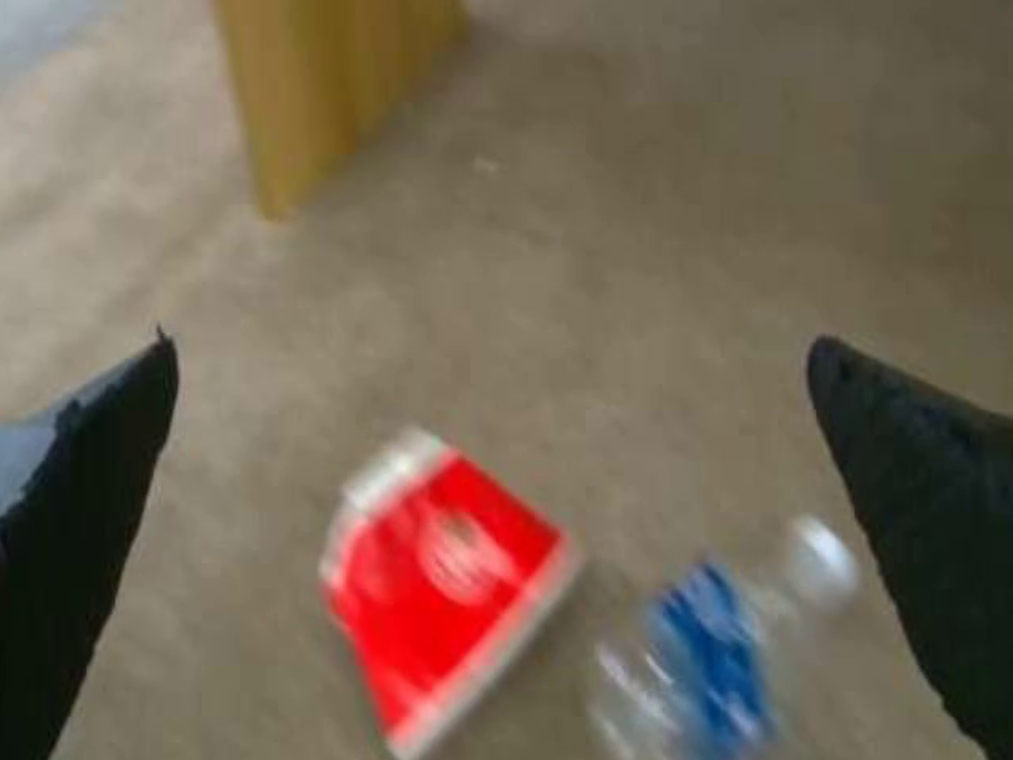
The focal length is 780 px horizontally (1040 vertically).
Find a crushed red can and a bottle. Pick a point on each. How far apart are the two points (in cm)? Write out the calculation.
Crushed red can: pixel (445, 573), depth: about 44.4 cm
Bottle: pixel (690, 693), depth: about 40.0 cm
Difference in the image plane: about 13.2 cm
Depth difference = 44.4 - 40.0 = 4.4 cm
Straight-line distance = sqrt(difference in the image plane^2 + depth difference^2) = sqrt(13.2^2 + 4.4^2) = 13.9 cm
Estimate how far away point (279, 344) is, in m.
0.663
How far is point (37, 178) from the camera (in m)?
0.890
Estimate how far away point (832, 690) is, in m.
0.432
